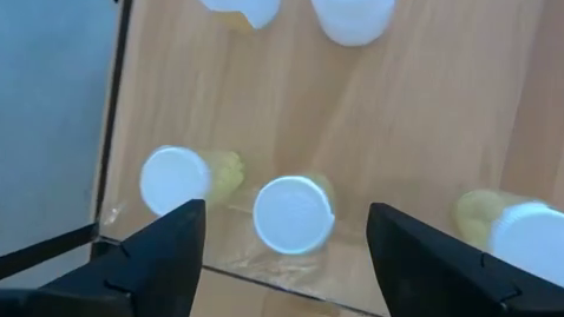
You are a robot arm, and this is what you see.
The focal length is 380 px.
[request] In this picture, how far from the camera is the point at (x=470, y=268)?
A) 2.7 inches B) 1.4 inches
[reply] A)
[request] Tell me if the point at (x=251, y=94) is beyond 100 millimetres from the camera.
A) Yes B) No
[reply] A)
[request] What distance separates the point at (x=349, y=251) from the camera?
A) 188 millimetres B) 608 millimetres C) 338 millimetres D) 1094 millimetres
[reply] A)
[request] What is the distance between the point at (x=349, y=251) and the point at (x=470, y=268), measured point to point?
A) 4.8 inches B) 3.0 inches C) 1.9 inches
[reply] A)
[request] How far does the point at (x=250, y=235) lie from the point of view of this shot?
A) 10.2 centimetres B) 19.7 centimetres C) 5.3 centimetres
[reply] B)
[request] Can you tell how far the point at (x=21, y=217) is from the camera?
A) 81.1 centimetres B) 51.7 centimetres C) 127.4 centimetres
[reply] C)
